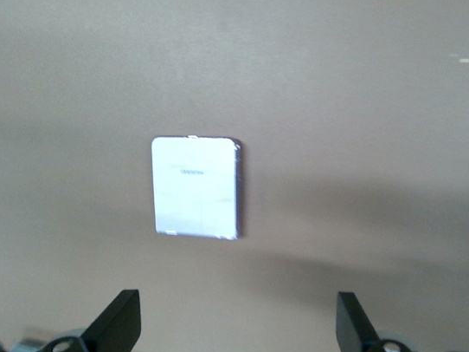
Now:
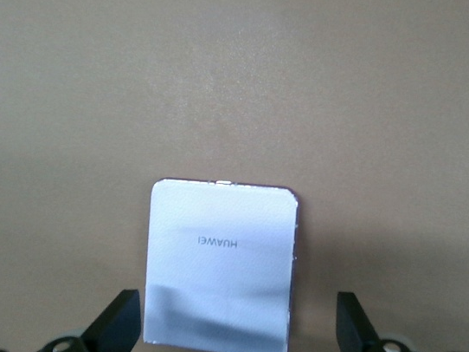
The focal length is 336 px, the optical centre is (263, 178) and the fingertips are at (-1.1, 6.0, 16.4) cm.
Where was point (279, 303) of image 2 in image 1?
[230, 205]
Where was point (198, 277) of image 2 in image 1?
[183, 193]
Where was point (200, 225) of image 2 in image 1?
[181, 163]
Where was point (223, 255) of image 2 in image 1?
[196, 179]
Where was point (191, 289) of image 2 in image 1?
[180, 200]
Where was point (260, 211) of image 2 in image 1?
[215, 153]
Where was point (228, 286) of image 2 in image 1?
[200, 197]
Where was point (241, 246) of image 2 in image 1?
[205, 173]
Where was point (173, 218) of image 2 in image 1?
[166, 160]
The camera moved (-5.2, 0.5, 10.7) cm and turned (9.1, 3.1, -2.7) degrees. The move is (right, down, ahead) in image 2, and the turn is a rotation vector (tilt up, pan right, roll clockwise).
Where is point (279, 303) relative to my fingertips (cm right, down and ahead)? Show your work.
In image 1: (230, 205)
Lens distortion: small
Without the rotation = (230, 205) rotated by (-9.1, -3.1, 2.7) degrees = (208, 258)
Parallax in x = 208 - 279 = -71 px
Pixels from centre = 208 - 263 = -55 px
Depth = (focal length * move right - pixels from centre * move ahead) / parallax = (336 * (-5.2) - (-55) * 10.7) / (-71) = (-1747.2 - (-588.5)) / (-71) = -1158.7 / (-71) = 16.3 cm
Right of the camera = (x - centre x) * depth / focal length = (279 - 263) * 16.3 / 336 = 0.8 cm
Down from the camera = (y - centre y) * depth / focal length = (303 - 178) * 16.3 / 336 = 6.1 cm
From the fingertips = (right, down, depth) - fingertips = (0.8, 6.1, 16.3) - (-1.1, 6.0, 16.4) = (1.9, 0.1, -0.1) cm
Would the fingertips close on that exact spot? yes
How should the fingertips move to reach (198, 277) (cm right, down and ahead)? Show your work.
In image 1: (183, 193)
Lens distortion: small
Without the rotation = (183, 193) rotated by (-9.1, -3.1, 2.7) degrees = (160, 244)
Parallax in x = 160 - 198 = -38 px
Pixels from centre = 160 - 263 = -103 px
Depth = (focal length * move right - pixels from centre * move ahead) / parallax = (336 * (-5.2) - (-103) * 10.7) / (-38) = (-1747.2 - (-1102.1)) / (-38) = -645.1 / (-38) = 17.0 cm
Right of the camera = (x - centre x) * depth / focal length = (198 - 263) * 17.0 / 336 = -3.3 cm
Down from the camera = (y - centre y) * depth / focal length = (277 - 178) * 17.0 / 336 = 5.0 cm
From the fingertips = (right, down, depth) - fingertips = (-3.3, 5.0, 17.0) - (-1.1, 6.0, 16.4) = (-2.2, -1.0, 0.6) cm
Would the fingertips close on that exact spot? maybe
